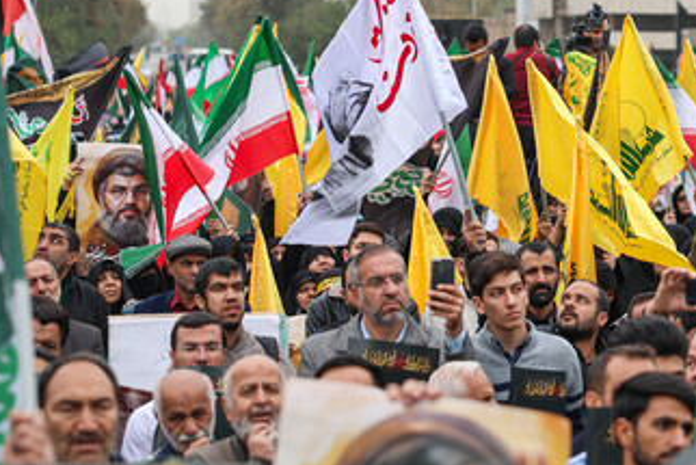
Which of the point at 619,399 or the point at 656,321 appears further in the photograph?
the point at 656,321

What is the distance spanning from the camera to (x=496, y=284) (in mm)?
7431

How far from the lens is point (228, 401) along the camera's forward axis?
5986mm

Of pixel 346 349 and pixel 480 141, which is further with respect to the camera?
pixel 480 141

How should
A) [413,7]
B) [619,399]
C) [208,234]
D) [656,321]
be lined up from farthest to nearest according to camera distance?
[208,234] → [413,7] → [656,321] → [619,399]

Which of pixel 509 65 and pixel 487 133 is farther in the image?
pixel 509 65

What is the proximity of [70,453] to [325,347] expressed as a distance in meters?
3.20

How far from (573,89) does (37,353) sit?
24.3 ft

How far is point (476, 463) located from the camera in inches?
133

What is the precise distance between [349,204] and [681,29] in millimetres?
20261

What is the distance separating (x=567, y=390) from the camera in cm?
694

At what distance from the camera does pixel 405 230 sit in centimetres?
1152

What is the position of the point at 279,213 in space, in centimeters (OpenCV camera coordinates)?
(-48, -14, 1303)

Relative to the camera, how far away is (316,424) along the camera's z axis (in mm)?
3511

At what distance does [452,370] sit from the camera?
19.5 ft

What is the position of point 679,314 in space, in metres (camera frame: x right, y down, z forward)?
(1.42, 0.35, 7.73)

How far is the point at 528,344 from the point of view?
745 cm

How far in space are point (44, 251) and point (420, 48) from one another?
7.43ft

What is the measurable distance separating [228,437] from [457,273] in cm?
226

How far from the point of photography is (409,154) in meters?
9.26

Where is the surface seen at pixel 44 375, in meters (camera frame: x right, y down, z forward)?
(-0.81, 0.38, 4.89)

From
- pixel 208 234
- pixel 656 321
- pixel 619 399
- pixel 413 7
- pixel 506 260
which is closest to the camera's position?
pixel 619 399

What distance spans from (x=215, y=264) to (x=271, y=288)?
1185mm
